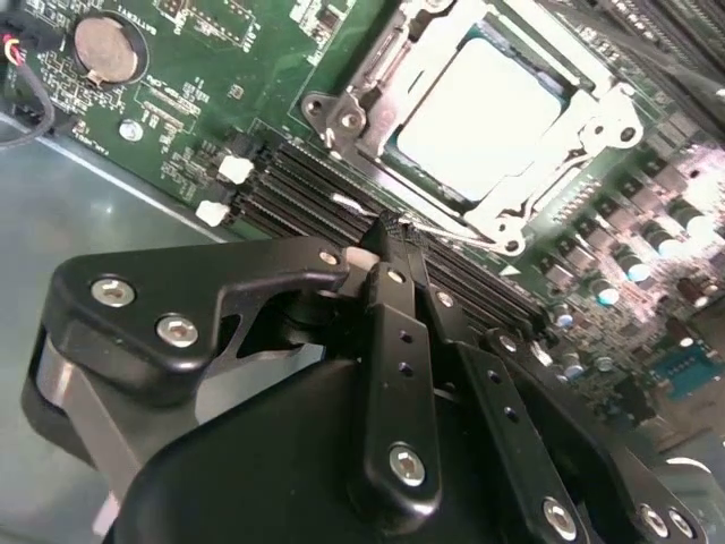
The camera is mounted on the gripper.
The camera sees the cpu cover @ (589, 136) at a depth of 0.152 m.
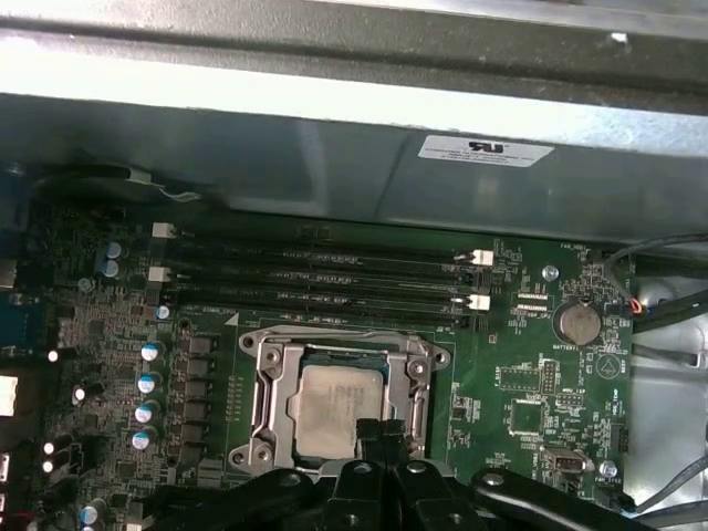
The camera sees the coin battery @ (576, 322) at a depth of 0.212 m.
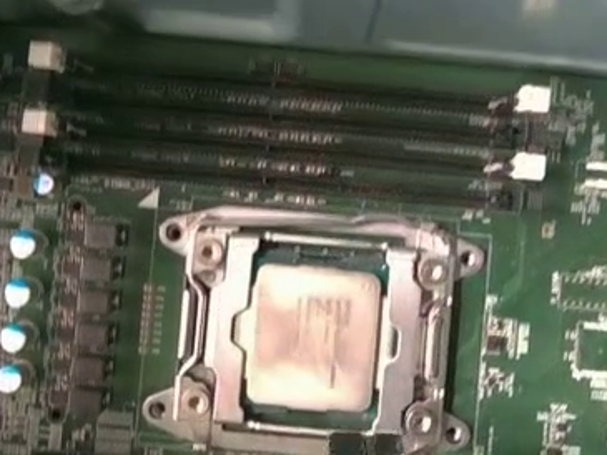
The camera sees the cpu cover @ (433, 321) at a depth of 0.204 m.
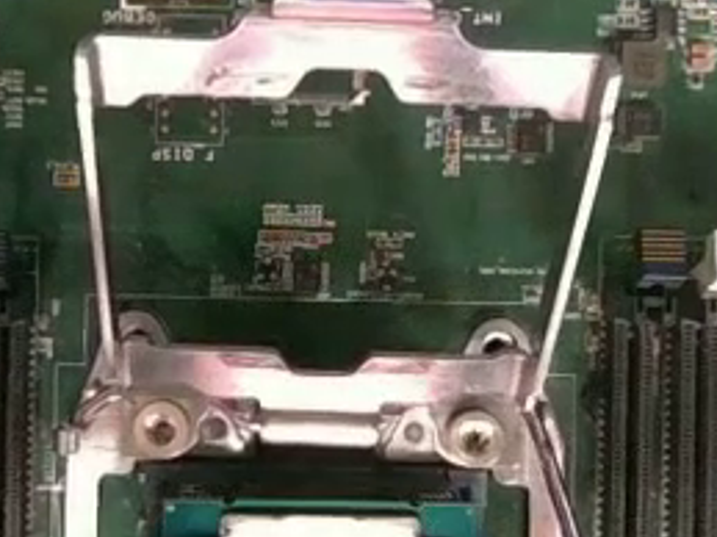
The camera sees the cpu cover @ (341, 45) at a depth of 0.119 m.
